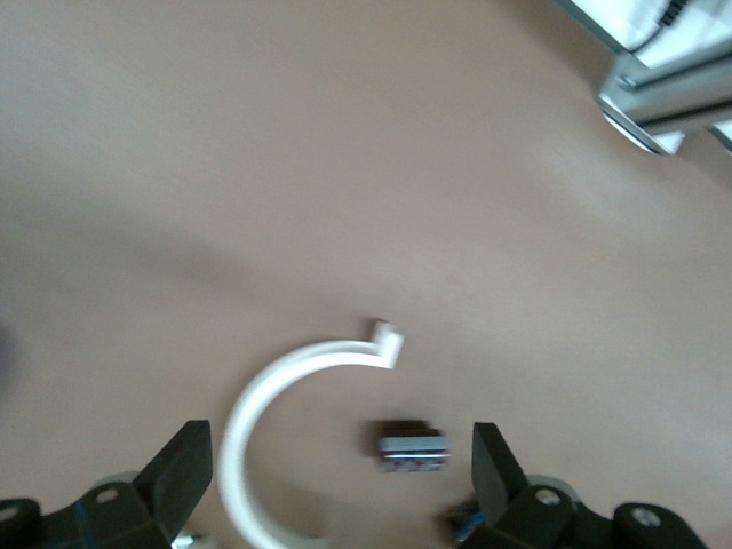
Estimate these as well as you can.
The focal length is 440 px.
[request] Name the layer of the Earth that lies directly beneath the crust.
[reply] The mantle
[request] Pixel (429, 378) is how far from the spot seen at (411, 447)? Measure in mm. A rough figure will do. Answer in a sentence.
[reply] Taking depth into account, the spot seen at (411, 447) and pixel (429, 378) are 53 millimetres apart.
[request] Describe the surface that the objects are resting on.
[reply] They are on a plain, smooth, beige-brown surface.
[request] What's the 3D distance pixel (605, 318) to pixel (255, 528)? Measure in mm. A rough figure will do. Tell me briefly.
[reply] The Euclidean distance from pixel (605, 318) to pixel (255, 528) measures 312 millimetres.
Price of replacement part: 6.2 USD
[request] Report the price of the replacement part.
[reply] The replacement part costs 6.2 USD.
[request] distance from camera to the spot seen at (411, 447)? Measure in mm. A rough figure will do. Answer in a sentence.
[reply] The distance from the camera to the spot seen at (411, 447) is 310 millimetres.
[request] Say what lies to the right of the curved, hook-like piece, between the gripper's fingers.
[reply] A small, dark, block-like object with a lighter, patterned side lies to the right of the curved piece.
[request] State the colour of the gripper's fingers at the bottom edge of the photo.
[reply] The gripper's fingers are black.
